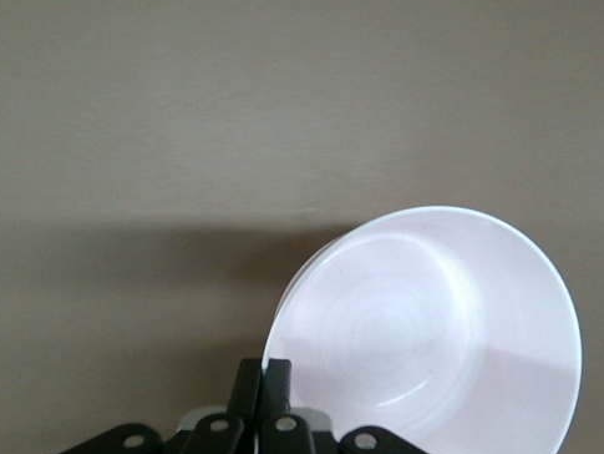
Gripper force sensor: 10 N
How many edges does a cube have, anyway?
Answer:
A cube has twelve edges.
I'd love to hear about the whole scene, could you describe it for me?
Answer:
A white, round, open container fills much of the lower right, with its smooth inside facing the camera. Black gripper fingers meet its rim at the bottom of the view. Behind them is a plain beige-grey surface with a soft dark shadow stretching to the left.
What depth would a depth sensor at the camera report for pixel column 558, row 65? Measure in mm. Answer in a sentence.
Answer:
In camera coordinates, pixel column 558, row 65 has a depth of 254 millimetres.
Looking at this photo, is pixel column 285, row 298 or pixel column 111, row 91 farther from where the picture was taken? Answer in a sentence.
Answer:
Out of pixel column 285, row 298 and pixel column 111, row 91, the one further from the camera is pixel column 111, row 91.
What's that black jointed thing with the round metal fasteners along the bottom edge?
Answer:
A gripper's fingers
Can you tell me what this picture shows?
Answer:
A round white bowl or cup-like container sits beside black gripper fingers, in front of a plain beige surface.
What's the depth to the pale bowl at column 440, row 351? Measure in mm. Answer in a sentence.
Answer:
The picture puts the pale bowl at column 440, row 351 at a depth of 213 millimetres.
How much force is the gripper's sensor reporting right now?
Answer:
10 N
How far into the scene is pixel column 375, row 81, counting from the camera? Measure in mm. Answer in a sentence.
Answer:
The picture puts pixel column 375, row 81 at a depth of 247 millimetres.
